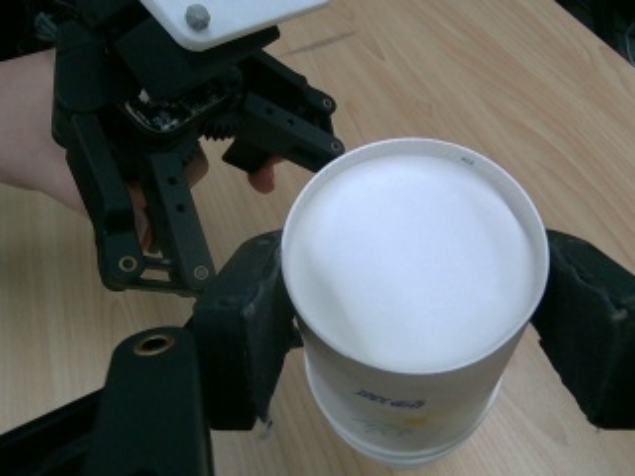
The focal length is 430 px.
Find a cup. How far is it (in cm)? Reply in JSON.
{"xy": [415, 252], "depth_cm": 8.8}
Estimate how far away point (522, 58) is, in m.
0.401
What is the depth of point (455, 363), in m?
0.075
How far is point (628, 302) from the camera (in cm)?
6.9
